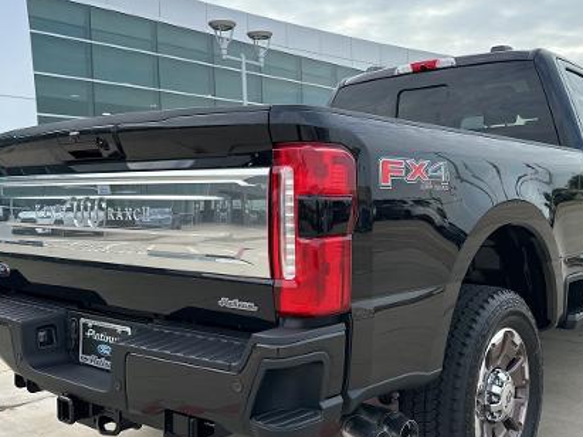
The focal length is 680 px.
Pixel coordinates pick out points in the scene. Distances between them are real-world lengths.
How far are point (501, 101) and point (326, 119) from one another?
217cm

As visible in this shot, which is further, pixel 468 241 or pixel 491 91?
pixel 491 91

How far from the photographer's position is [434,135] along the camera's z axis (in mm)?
2493

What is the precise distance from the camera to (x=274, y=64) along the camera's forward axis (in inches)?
1008

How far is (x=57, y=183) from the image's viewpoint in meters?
2.77

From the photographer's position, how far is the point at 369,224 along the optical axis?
6.91ft

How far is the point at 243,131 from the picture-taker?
6.85 feet

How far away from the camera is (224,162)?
2.17 meters

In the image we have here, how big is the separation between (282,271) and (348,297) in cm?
21

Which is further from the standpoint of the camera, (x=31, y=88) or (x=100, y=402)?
(x=31, y=88)

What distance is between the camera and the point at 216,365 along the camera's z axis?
2.01 m

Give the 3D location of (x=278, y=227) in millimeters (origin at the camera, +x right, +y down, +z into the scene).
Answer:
(-37, 27, 2017)

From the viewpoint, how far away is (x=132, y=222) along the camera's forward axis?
8.04 ft

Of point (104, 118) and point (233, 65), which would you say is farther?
point (233, 65)

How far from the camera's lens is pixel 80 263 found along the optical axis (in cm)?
271

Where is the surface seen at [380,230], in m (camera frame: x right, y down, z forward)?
(0.28, 0.04, 2.15)

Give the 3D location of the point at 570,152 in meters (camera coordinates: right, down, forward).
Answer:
(1.46, -0.34, 3.48)

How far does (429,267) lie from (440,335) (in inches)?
10.6

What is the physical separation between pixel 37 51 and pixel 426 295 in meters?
17.9

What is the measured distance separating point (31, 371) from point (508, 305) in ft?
6.19

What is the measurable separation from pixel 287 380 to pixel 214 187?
0.64 m

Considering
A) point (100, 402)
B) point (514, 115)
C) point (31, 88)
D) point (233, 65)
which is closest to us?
point (100, 402)

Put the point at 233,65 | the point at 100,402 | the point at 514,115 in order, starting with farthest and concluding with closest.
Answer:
1. the point at 233,65
2. the point at 514,115
3. the point at 100,402
